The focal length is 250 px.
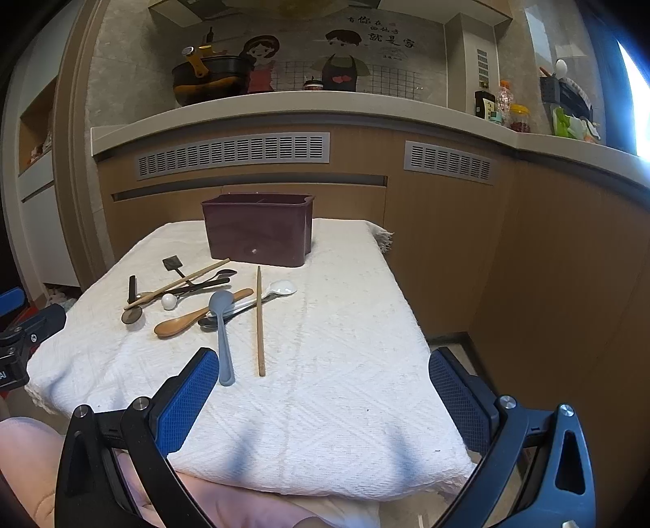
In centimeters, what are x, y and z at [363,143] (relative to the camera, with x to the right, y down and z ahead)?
(9.9, -33.0, 55.8)

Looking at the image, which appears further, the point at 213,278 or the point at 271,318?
the point at 213,278

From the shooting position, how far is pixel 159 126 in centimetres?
48.4

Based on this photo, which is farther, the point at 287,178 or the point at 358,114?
the point at 287,178

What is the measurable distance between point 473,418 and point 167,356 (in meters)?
0.274

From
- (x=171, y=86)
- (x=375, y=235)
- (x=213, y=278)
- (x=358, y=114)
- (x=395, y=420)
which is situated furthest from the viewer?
(x=171, y=86)

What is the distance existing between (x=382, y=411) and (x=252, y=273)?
0.281 meters

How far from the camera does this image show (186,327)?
0.262 metres

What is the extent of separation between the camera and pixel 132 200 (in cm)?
60.6

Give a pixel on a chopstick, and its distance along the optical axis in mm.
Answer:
[260, 321], 280 mm

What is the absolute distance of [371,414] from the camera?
7.19 inches

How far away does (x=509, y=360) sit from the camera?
1.945 ft

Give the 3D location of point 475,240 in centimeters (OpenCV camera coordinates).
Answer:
(47.5, -11.2, 67.6)

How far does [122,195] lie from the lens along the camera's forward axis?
60.0 cm

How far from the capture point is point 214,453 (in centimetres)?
14.0

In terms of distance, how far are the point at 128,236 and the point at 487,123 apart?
3.838ft

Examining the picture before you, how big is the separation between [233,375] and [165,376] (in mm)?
74

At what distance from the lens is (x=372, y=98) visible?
18.80 inches
